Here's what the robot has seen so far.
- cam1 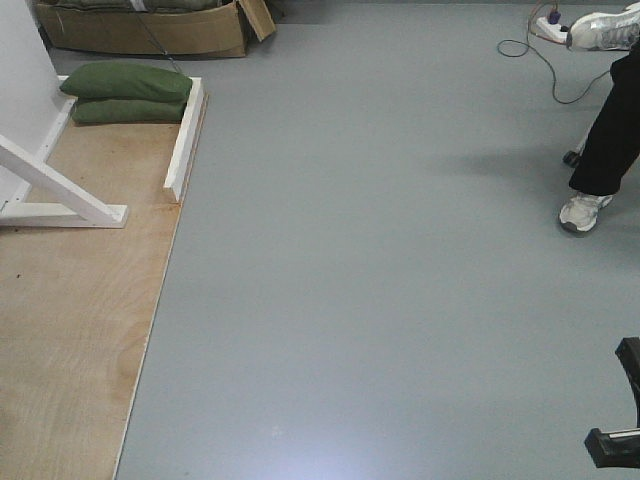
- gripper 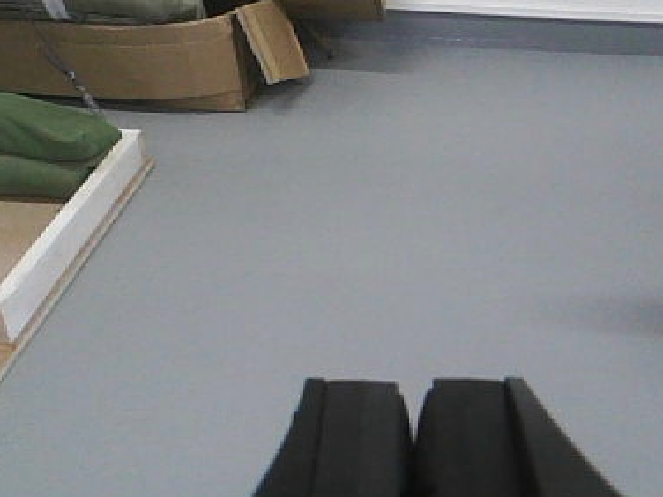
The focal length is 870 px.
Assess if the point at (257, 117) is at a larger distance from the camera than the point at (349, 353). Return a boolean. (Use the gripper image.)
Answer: true
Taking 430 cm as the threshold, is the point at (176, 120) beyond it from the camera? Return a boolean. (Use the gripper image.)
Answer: false
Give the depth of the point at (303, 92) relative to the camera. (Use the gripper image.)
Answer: 247 cm
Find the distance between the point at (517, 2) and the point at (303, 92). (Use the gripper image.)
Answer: 74 cm
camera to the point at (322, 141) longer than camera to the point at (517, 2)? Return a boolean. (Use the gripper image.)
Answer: false
